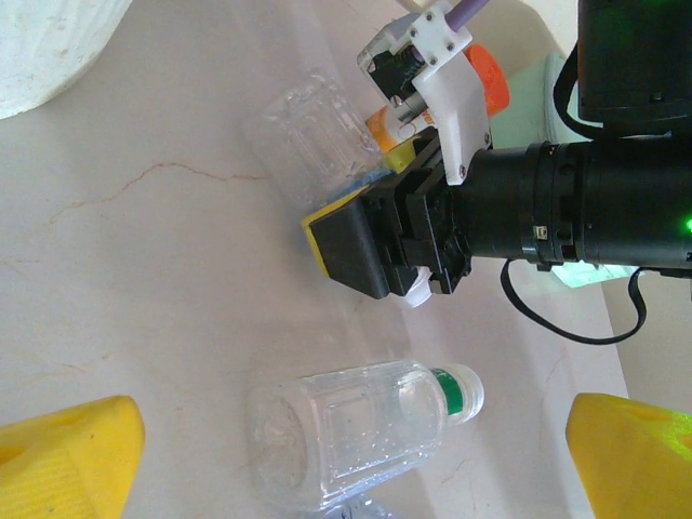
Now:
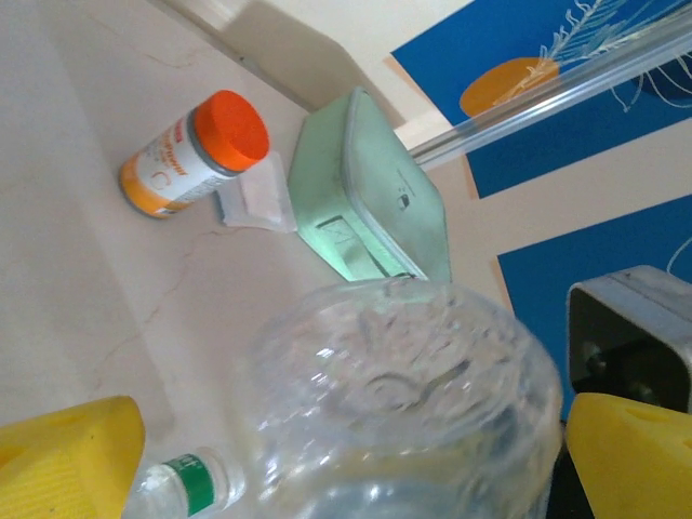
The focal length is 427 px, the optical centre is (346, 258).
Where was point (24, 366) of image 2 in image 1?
[316, 274]
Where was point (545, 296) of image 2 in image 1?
out of view
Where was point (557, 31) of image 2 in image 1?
out of view
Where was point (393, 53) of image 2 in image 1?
hidden
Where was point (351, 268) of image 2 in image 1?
hidden
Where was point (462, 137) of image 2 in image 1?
hidden
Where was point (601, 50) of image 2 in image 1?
out of view
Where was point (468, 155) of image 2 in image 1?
hidden
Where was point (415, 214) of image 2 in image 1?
hidden
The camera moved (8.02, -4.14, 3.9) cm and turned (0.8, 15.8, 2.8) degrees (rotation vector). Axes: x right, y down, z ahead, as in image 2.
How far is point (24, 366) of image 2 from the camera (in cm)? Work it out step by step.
Same point in image 1: (316, 274)
Lens distortion: small
Without the rotation = (316, 274) rotated by (-0.8, -15.8, -2.8) degrees = (193, 286)
Disparity in x = 193 - 24 = 169 px
Pixels from centre = 193 - 346 = -153 px
Depth = (focal length · move right - pixels from centre · move ahead) / disparity = (427 · 8.02 - (-153) · 3.9) / 169 = (3424.54 - (-596.7)) / 169 = 4021.24 / 169 = 23.8 cm
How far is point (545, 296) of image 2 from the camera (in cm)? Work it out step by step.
Same point in image 1: out of view, so can't triangulate
Depth ≈ 69.7 cm
